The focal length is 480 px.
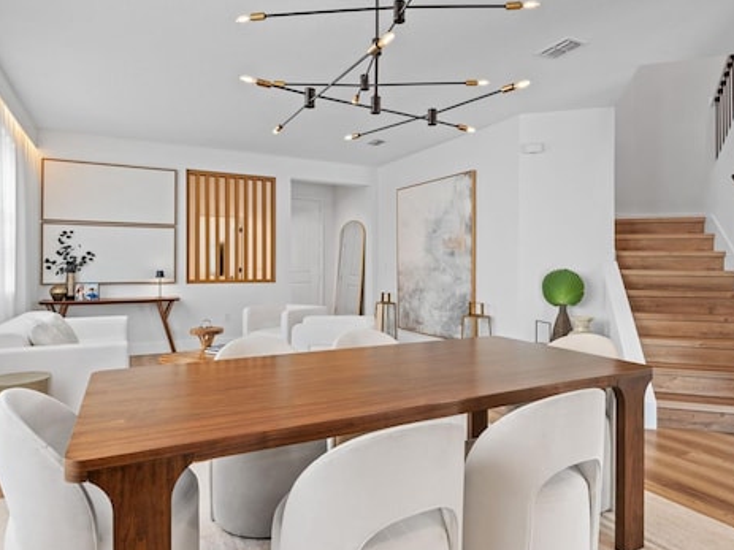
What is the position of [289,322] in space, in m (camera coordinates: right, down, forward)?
(-0.87, 0.53, 5.45)

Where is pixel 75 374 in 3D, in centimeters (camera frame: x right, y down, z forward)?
(-194, 66, 327)

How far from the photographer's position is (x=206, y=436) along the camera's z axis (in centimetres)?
111

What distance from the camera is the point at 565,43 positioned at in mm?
3348

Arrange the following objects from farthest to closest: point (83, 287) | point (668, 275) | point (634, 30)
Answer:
1. point (83, 287)
2. point (668, 275)
3. point (634, 30)

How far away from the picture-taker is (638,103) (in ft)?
20.5

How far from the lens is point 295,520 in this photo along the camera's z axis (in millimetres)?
1074

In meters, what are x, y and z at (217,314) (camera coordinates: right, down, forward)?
(-2.03, 0.54, 6.67)

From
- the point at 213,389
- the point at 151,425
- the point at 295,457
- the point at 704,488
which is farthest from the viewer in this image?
the point at 704,488

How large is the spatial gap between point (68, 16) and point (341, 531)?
3481 mm

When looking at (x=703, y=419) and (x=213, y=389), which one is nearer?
(x=213, y=389)

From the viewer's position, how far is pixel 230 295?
6.75 meters

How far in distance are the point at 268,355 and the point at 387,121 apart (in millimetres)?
3760

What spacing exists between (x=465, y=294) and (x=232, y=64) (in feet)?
11.7

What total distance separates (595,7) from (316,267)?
21.1ft

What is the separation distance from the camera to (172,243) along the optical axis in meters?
6.33

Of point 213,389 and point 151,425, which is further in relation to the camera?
point 213,389

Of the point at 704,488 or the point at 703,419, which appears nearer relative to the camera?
the point at 704,488

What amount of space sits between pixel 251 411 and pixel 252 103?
3.97 m

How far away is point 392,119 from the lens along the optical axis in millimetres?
5220

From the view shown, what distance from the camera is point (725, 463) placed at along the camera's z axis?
2.79 m

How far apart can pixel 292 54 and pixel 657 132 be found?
5.10 m

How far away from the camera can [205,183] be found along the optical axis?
21.4 feet
